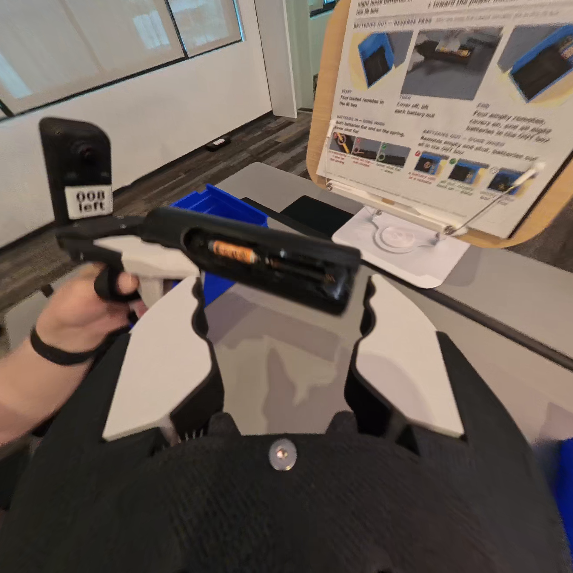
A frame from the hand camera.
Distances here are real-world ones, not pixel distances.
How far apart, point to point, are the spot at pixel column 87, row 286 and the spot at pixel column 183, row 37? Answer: Looks like 127.1 in.
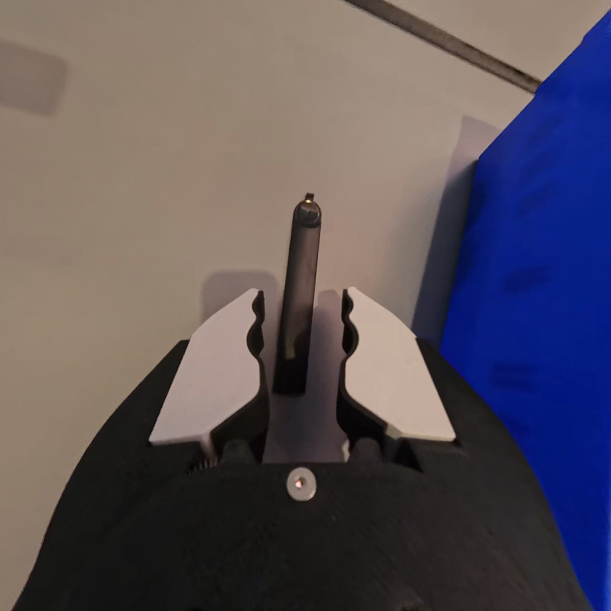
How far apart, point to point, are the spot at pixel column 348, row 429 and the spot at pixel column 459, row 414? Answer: Looks like 1.2 in.
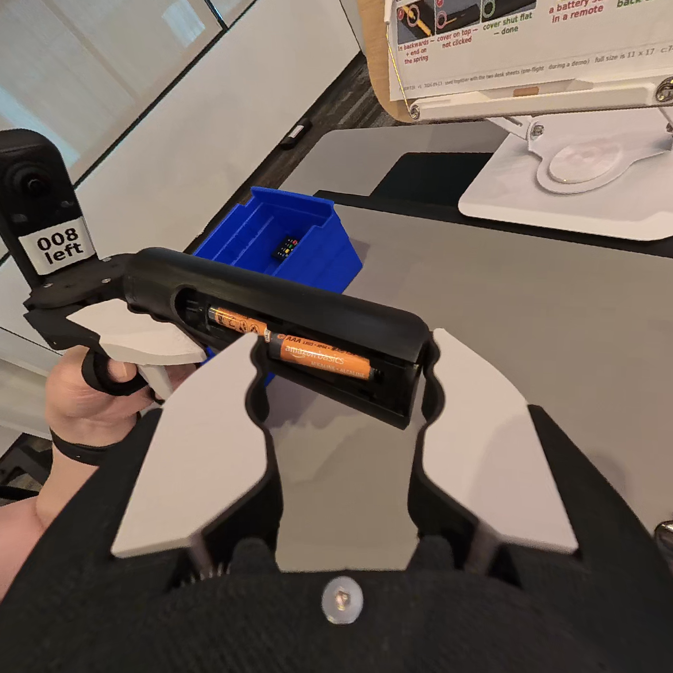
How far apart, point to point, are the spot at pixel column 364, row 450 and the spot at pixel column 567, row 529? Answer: Looks like 11.4 in.
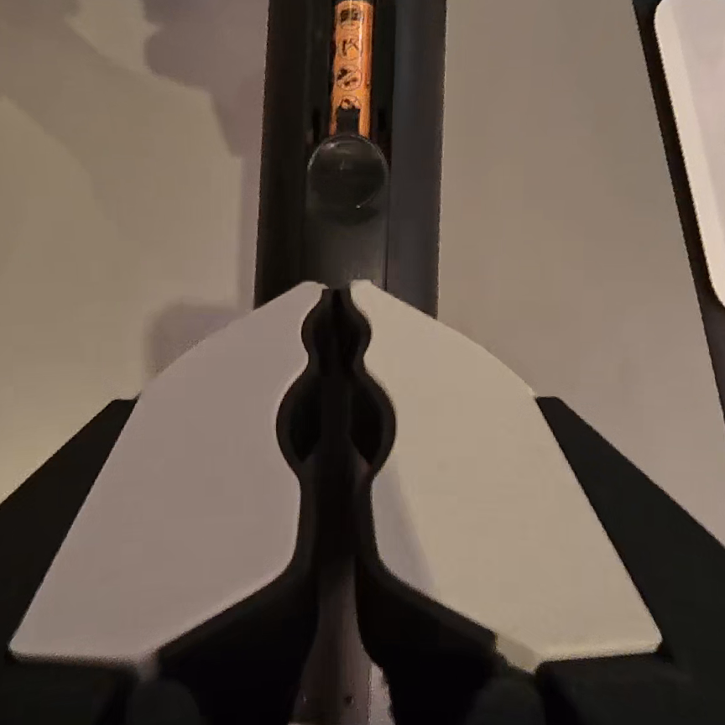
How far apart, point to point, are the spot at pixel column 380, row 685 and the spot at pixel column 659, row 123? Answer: Looks like 14.6 in.
